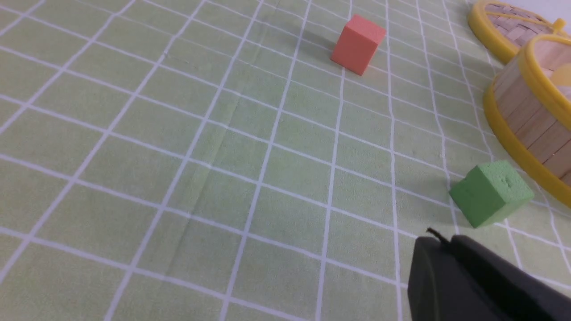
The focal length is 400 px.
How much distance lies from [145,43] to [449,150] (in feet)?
0.870

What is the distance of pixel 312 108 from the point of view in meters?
0.325

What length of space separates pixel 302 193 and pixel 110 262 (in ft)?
0.393

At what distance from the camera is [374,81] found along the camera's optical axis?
0.387 m

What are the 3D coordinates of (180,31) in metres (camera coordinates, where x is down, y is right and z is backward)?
(-0.111, -0.089, -0.335)

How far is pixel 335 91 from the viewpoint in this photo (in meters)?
0.353

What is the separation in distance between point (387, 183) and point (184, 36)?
20.1 cm

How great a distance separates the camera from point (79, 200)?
0.675 feet

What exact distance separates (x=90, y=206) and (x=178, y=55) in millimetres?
151

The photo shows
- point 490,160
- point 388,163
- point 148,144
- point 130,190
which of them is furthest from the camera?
point 490,160

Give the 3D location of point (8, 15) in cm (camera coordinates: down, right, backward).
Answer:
(-10.4, -19.5, -28.0)

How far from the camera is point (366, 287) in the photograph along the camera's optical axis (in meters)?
0.230

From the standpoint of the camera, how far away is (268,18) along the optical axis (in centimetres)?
39.9

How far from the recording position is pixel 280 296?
0.208 meters

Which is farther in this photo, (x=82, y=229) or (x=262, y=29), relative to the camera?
(x=262, y=29)

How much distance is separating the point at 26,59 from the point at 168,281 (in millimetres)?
177

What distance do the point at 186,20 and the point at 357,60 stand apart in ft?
0.515

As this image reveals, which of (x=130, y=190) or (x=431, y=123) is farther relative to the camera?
(x=431, y=123)

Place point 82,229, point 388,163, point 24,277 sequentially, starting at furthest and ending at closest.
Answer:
1. point 388,163
2. point 82,229
3. point 24,277

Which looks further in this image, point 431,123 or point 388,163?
point 431,123

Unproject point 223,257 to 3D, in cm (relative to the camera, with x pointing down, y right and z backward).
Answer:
(4.8, -3.4, -21.2)

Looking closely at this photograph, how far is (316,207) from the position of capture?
0.256m

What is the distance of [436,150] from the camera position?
1.131 feet
